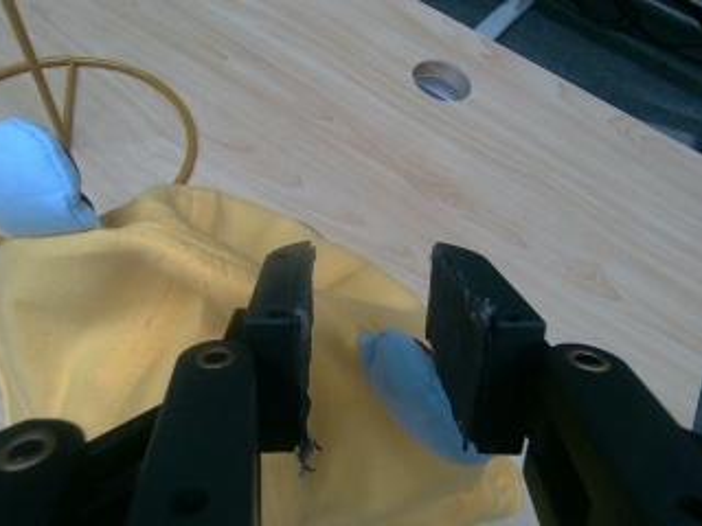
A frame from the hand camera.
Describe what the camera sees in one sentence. A black two-finger gripper is over a yellow fabric item with light blue padded parts, lying on a light wood-look table with a round hole in it.
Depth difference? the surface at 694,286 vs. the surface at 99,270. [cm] 20.9 cm
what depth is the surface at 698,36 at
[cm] 170.5 cm
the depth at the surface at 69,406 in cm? 16.2 cm
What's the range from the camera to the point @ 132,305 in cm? 15.1 cm
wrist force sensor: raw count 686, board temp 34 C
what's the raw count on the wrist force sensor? 686 counts
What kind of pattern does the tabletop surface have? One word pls Woodgrain
